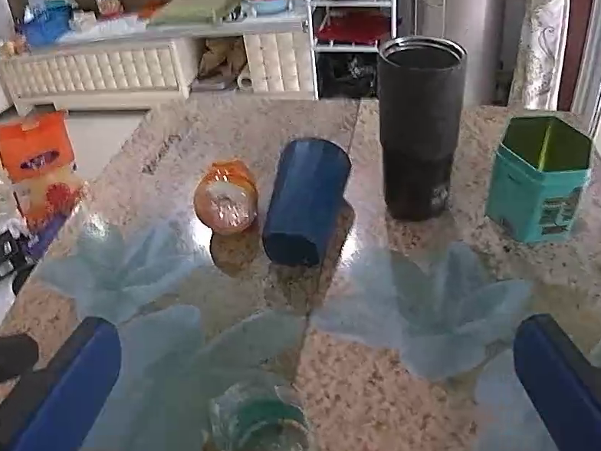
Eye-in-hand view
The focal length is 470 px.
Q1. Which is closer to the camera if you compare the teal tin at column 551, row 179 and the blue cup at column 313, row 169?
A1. the teal tin

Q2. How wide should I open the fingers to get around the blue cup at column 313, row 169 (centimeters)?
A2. ~6.2 centimetres

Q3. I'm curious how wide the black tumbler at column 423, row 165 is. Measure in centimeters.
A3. ~6.9 centimetres

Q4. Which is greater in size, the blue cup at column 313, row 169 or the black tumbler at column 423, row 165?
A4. the black tumbler

